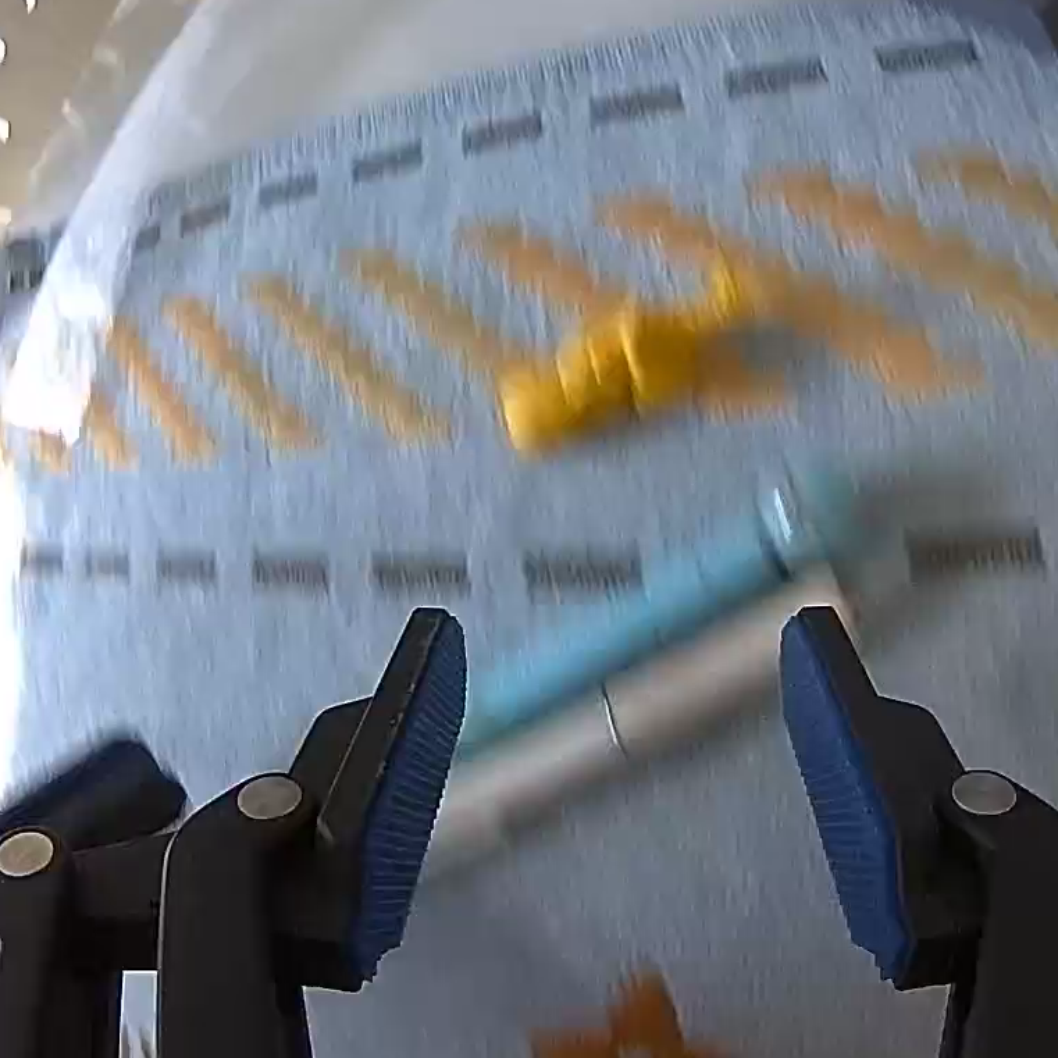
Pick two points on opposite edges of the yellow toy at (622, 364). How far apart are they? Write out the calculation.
Real size ≈ 6.0 cm
Edges: (501, 413), (756, 311)
Size in the image = √((756 - 501)² + (413 - 311)²) = 275 px
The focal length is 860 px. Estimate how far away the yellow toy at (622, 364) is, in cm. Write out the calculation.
Depth = focal length · real size / size in the image = 860 · 6.0 / 275 = 18.8 cm
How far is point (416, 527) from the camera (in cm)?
19.4
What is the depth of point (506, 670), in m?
0.17
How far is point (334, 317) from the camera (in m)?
0.23
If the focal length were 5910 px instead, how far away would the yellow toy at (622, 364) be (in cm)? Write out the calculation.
Depth = focal length · real size / size in the image = 5910 · 6.0 / 275 = 128.9 cm
